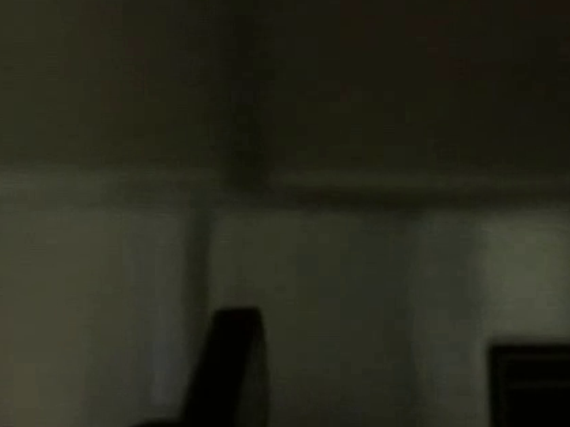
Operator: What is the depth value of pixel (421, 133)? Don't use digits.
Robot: seventeen centimetres
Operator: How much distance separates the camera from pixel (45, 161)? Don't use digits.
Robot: seventeen centimetres
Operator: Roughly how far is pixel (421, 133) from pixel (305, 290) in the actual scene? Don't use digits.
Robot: three centimetres
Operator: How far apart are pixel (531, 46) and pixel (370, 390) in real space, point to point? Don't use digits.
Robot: six centimetres
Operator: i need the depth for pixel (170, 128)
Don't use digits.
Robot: seventeen centimetres
